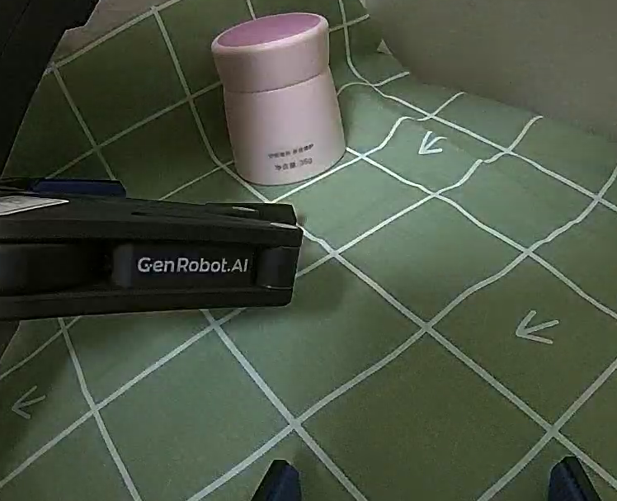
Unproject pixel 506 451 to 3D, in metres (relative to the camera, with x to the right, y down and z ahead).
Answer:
(0.049, 0.050, 0.114)

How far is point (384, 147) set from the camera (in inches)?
8.83

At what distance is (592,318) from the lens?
138mm

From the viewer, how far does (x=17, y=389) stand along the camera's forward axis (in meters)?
0.162

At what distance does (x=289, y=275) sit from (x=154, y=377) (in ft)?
0.199

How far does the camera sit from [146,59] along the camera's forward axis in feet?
0.732

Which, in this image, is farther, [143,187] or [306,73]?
[143,187]

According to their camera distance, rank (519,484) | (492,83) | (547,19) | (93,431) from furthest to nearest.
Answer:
1. (492,83)
2. (547,19)
3. (93,431)
4. (519,484)

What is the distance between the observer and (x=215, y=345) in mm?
158

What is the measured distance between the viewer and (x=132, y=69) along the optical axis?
0.222 metres

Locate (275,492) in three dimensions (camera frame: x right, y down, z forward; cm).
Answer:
(-0.9, 5.0, 9.8)

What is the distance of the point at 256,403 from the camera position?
0.458ft

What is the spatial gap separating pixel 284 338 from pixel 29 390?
0.098 meters

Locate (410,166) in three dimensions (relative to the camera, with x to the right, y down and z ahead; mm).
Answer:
(42, -36, 211)

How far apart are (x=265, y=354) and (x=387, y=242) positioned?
59mm

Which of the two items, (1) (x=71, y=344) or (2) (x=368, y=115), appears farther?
(2) (x=368, y=115)

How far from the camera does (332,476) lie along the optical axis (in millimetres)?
119

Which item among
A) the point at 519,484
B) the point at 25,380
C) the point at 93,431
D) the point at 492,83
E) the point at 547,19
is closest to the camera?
the point at 519,484

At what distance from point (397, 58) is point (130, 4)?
0.153 m

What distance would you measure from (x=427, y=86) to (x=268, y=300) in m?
0.186

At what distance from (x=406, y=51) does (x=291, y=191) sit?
124 mm

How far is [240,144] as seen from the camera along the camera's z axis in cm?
22.0

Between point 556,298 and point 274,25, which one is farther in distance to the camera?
point 274,25
